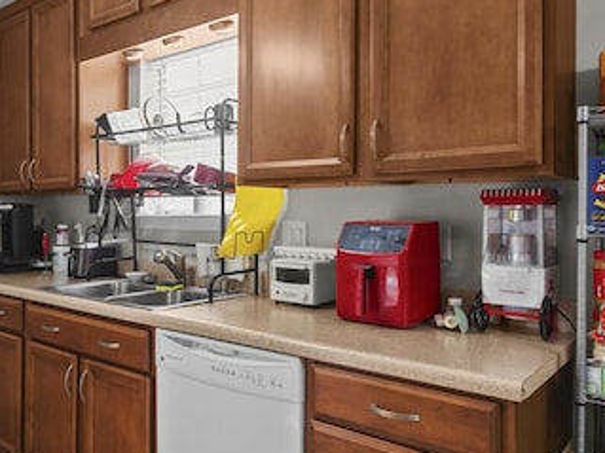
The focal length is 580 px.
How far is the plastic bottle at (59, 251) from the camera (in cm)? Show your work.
Endpoints: (62, 224), (59, 285)
Actual size ≈ 34.2 cm
Size in the image = sqrt((62 - 59)^2 + (285 - 224)^2) = 61 px
Depth = focal length * actual size / size in the image = 580 * 34.2 / 61 = 325.2 cm
